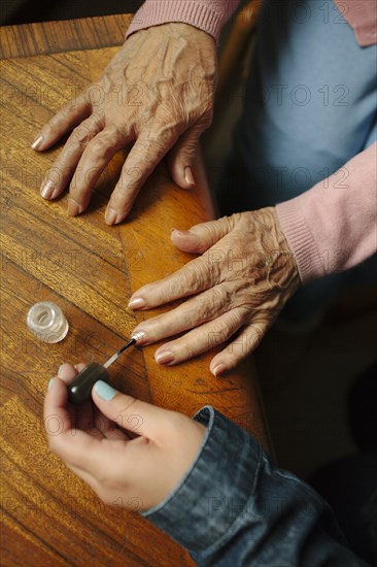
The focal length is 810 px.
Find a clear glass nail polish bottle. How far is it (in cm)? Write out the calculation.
Position in the image: (47, 322)
Endpoints: (33, 305), (63, 338)
Size in the image = sqrt((63 - 33)**2 + (338 - 305)**2) = 45 px
Physical size ~ 3.1 cm
Depth = focal length * physical size / size in the image = 810 * 3.1 / 45 = 55.8 cm
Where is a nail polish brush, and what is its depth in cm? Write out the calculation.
Position in the image: (93, 376)
Endpoints: (69, 399), (137, 335)
Size in the image = sqrt((137 - 69)**2 + (399 - 335)**2) = 93 px
Physical size ~ 6.3 cm
Depth = focal length * physical size / size in the image = 810 * 6.3 / 93 = 54.9 cm
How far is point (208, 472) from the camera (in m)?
0.527
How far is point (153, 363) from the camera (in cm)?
57.9
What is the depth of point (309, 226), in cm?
67.0
